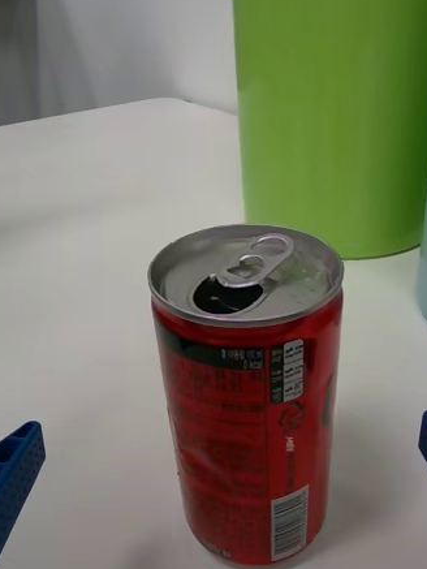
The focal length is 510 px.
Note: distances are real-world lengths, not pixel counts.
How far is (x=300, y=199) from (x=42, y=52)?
4.193 ft

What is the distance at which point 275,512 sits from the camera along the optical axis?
15.1cm

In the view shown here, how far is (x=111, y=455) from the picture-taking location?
217 millimetres

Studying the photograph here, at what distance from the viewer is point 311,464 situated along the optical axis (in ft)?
0.485

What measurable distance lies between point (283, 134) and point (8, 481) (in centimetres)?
26.5

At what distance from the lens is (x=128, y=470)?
20.9cm

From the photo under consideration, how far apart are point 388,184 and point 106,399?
0.701 ft

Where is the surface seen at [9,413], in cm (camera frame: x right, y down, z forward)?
(-9.6, 6.1, 24.3)

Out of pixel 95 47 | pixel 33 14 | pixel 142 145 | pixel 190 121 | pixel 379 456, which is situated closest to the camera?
pixel 379 456

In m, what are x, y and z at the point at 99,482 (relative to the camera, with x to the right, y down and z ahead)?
(-0.046, 0.079, 0.205)

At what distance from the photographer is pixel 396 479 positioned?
7.71 inches

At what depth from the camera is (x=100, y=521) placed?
0.190 metres

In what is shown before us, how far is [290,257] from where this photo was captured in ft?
0.452

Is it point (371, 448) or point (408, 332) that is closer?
point (371, 448)

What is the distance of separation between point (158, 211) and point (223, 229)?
0.293 meters

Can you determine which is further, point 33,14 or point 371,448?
point 33,14

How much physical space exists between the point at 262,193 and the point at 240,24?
10.8 centimetres

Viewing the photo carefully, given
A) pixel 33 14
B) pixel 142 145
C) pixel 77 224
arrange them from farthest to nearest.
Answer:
1. pixel 33 14
2. pixel 142 145
3. pixel 77 224

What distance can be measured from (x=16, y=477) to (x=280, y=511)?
0.250ft

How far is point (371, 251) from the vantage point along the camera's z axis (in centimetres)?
34.3

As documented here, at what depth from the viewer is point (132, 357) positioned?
273mm

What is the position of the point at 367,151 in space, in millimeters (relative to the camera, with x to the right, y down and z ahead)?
(94, -81, 309)

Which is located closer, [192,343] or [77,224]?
[192,343]
